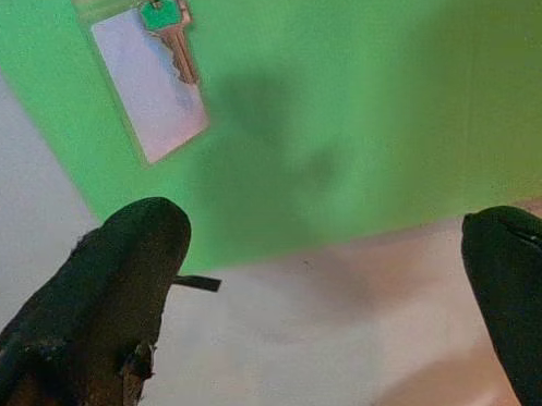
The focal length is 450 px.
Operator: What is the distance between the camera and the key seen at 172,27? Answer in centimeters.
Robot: 23.7 cm
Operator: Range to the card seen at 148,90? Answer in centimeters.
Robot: 24.1 cm
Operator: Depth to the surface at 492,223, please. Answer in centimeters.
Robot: 8.8 cm
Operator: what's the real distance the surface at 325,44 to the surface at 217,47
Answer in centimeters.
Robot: 6.6 cm
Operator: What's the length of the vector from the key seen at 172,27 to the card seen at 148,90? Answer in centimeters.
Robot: 3.7 cm
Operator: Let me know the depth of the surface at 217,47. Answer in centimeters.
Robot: 26.3 cm
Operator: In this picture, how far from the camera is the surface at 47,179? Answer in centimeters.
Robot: 31.3 cm
